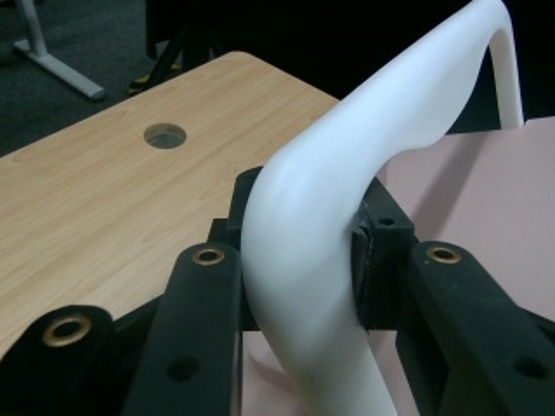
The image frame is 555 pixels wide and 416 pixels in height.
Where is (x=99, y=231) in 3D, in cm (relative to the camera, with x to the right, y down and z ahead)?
(-16.4, 2.2, 34.5)

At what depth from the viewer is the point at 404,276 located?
7.9 centimetres

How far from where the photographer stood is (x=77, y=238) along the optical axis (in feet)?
1.104

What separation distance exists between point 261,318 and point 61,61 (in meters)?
1.944

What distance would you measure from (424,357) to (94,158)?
1.353 ft

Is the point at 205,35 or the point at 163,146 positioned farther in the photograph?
the point at 205,35

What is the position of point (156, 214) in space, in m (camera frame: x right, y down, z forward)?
(-0.119, 0.006, 0.371)

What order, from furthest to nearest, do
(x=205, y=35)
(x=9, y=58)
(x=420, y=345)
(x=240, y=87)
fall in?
(x=9, y=58) → (x=205, y=35) → (x=240, y=87) → (x=420, y=345)

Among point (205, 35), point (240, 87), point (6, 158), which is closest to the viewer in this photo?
point (6, 158)

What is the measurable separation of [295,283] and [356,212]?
0.025m

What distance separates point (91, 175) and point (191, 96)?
0.191 metres

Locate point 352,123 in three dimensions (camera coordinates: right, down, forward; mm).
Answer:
(20, -22, 98)

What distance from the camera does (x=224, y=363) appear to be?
52 millimetres

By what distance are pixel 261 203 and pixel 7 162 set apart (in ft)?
1.320

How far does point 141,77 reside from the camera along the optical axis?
166.1cm

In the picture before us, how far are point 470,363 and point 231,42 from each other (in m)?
1.391

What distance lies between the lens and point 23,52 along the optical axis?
1.567 m

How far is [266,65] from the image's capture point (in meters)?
0.608

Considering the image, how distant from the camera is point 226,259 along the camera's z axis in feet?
0.255

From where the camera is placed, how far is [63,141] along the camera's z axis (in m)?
0.413

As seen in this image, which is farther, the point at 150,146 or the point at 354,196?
the point at 150,146

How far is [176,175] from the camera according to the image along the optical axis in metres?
0.410

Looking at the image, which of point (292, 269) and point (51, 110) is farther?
point (51, 110)
